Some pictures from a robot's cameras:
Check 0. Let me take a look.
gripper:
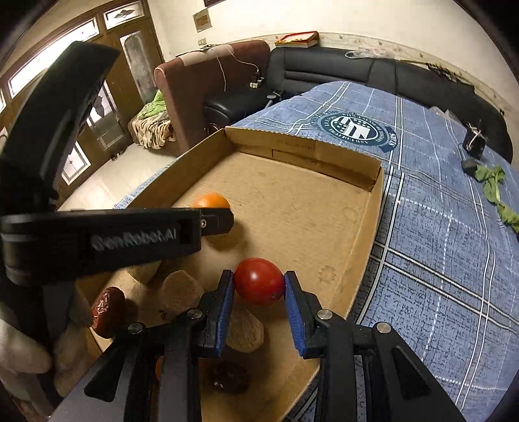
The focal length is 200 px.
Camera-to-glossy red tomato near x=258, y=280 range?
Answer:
About 10.6 cm.
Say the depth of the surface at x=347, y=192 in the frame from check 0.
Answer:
Somewhere near 19.0 cm.
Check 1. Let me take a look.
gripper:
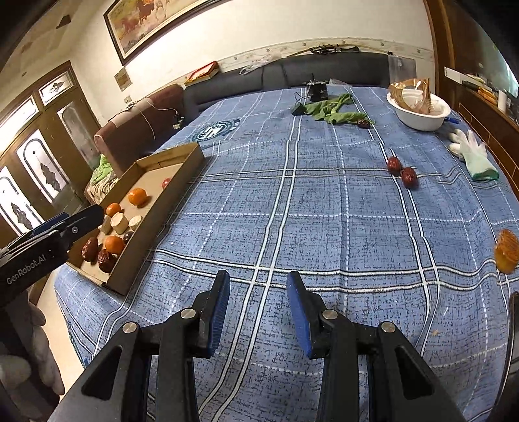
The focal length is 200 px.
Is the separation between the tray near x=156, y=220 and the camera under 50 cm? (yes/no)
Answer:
yes
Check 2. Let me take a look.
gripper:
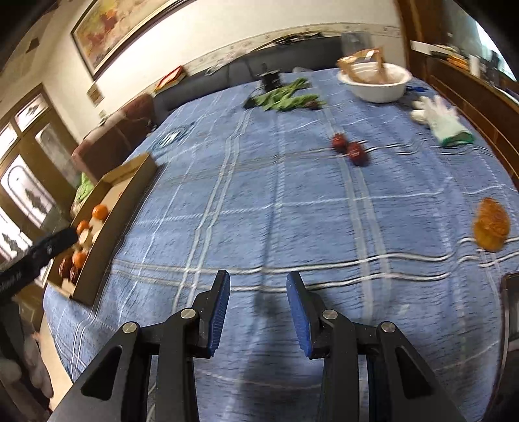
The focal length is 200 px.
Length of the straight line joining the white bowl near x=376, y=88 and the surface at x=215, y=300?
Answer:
Somewhere around 37.6 cm.
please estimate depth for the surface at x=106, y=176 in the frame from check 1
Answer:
Looks like 185.8 cm.
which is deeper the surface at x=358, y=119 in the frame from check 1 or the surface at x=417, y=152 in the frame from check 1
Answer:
It would be the surface at x=358, y=119 in the frame from check 1.
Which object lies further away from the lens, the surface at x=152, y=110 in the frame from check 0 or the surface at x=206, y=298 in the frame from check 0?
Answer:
The surface at x=152, y=110 in the frame from check 0 sits farther back.
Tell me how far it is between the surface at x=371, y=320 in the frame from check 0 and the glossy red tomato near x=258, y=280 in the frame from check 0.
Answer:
The distance is about 9.3 cm.
